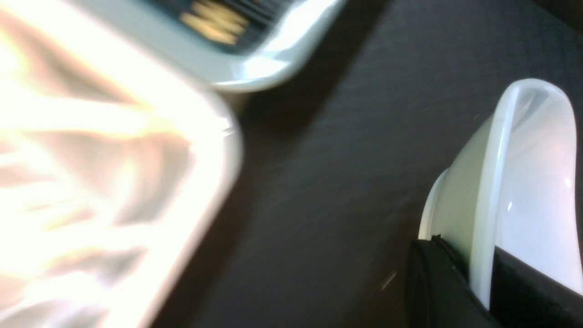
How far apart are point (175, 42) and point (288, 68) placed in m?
0.06

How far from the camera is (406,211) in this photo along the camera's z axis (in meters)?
0.28

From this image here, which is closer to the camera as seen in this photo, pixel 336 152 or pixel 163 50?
pixel 163 50

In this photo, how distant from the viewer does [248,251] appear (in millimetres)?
281

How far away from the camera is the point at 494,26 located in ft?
0.92

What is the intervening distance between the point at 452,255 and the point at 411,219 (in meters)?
0.18

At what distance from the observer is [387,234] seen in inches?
10.97

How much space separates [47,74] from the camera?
21.3 centimetres

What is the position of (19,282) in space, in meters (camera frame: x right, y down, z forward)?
(-0.141, 0.058, 0.212)

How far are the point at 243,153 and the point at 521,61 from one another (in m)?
0.20

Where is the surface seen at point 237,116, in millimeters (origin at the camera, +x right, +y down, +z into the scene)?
(-38, -36, 281)

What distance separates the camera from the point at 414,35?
11.05 inches

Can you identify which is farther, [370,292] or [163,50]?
[370,292]

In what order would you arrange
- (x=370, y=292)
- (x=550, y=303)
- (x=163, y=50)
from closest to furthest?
(x=550, y=303) → (x=163, y=50) → (x=370, y=292)

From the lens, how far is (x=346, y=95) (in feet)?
0.92

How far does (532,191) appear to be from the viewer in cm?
18.6

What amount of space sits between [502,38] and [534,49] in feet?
0.07

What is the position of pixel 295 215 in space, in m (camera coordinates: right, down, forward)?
(0.002, 0.032, 0.282)

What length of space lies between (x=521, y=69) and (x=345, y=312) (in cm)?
20.2

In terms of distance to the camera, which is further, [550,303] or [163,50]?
[163,50]

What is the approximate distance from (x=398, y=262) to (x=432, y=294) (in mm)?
185

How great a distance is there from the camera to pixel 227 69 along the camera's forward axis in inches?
8.27

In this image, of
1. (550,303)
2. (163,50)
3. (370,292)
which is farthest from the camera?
(370,292)
